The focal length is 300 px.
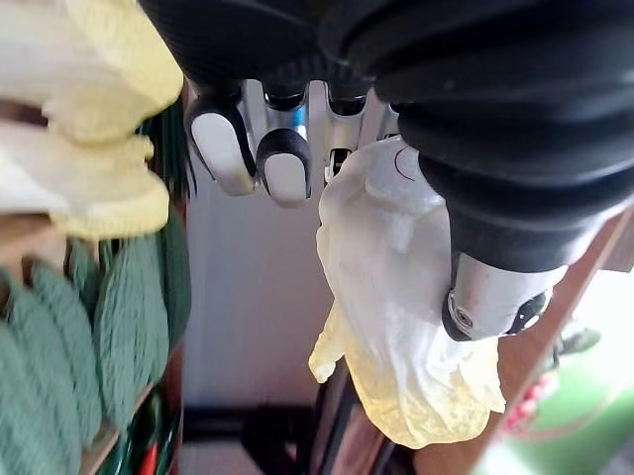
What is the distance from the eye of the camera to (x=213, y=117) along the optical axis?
10.1cm

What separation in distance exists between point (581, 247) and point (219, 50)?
0.333 ft

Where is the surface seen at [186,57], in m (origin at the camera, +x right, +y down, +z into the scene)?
(-0.038, -0.052, 0.083)

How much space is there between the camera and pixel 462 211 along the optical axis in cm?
7.1

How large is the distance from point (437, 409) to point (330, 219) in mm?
96

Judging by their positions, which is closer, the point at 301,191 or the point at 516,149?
the point at 516,149

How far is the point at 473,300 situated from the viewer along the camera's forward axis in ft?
0.300

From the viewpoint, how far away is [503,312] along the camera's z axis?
0.293 feet

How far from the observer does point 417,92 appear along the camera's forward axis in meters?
0.055

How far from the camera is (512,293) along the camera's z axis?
8.4cm

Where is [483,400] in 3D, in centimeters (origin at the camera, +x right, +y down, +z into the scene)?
(7.1, 6.9, 13.4)

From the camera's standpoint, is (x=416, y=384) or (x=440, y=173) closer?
(x=440, y=173)

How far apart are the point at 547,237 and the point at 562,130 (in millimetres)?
29

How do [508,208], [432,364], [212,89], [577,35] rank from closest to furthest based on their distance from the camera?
[577,35] → [508,208] → [212,89] → [432,364]

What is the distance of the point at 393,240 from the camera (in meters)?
0.117

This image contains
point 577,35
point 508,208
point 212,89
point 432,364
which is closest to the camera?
point 577,35

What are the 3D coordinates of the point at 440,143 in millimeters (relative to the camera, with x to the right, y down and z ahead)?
(23, -20, 60)

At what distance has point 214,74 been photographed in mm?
87

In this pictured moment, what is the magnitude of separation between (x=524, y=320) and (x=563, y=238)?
3.6 centimetres

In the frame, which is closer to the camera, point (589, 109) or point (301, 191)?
point (589, 109)

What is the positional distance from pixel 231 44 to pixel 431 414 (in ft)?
0.515

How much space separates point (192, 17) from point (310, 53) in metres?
0.027

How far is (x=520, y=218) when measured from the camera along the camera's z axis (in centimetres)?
6.2
